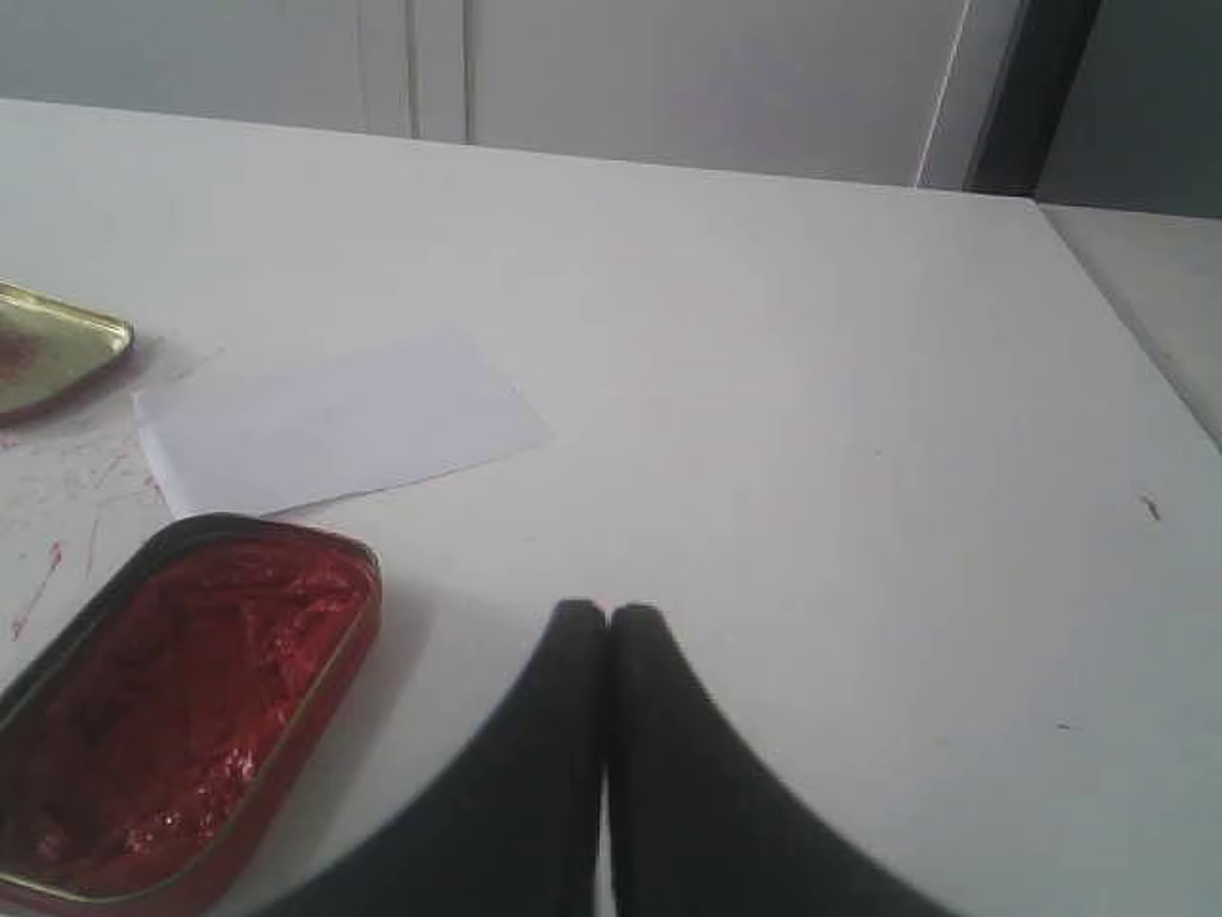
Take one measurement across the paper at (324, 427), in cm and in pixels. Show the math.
True span ≈ 15.6 cm
Edges: (150, 461), (513, 391)
Apparent span = √((513 − 150)² + (461 − 391)²) = 370 px
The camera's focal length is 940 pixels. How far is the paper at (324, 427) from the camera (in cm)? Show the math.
Distance = focal length × true span ÷ apparent span = 940 × 15.6 ÷ 370 = 39.6 cm
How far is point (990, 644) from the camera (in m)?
0.334
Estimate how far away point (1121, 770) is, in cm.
29.6
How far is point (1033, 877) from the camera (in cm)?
26.6
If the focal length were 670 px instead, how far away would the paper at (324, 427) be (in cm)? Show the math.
Distance = focal length × true span ÷ apparent span = 670 × 15.6 ÷ 370 = 28.2 cm
